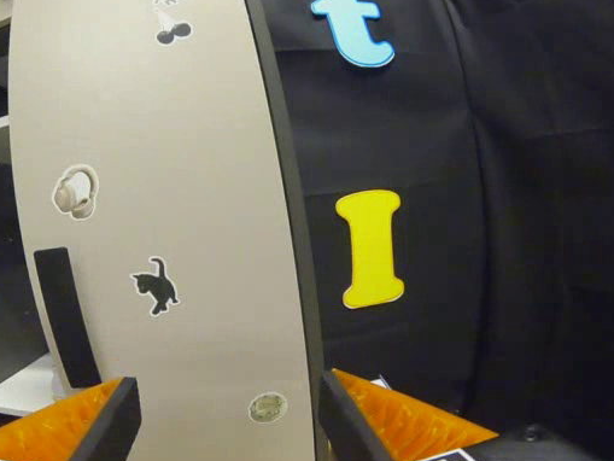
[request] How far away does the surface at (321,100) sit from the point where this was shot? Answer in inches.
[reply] Approx. 38 inches
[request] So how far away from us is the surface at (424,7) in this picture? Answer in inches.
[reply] Approx. 41 inches
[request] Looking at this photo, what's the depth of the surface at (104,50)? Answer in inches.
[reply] Approx. 13 inches
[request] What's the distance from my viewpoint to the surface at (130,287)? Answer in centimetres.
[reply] Approx. 36 centimetres
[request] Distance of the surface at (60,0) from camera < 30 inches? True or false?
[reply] True
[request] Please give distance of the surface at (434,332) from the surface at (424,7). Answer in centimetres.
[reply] Approx. 114 centimetres
